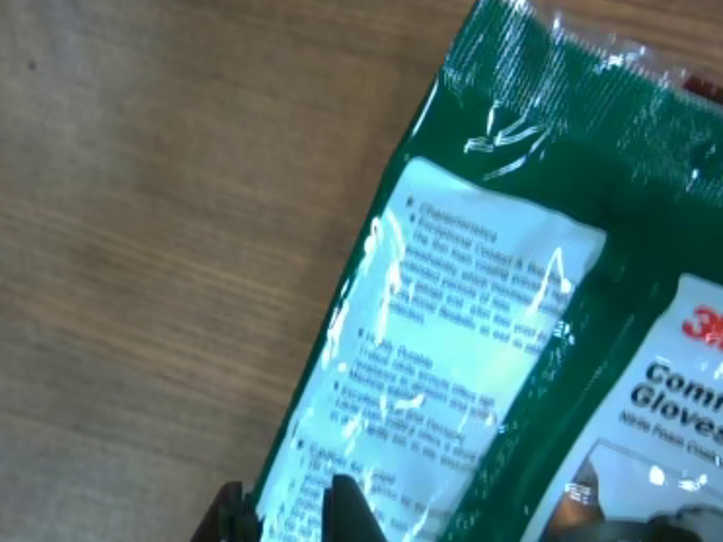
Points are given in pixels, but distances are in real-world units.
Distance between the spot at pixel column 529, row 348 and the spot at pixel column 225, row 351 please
0.081 m
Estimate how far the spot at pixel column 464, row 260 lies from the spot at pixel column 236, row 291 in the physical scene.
0.062 m
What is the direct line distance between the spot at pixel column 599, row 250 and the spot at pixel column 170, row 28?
0.124 m
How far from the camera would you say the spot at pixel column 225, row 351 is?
0.176 m
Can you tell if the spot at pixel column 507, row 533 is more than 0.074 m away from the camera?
Yes
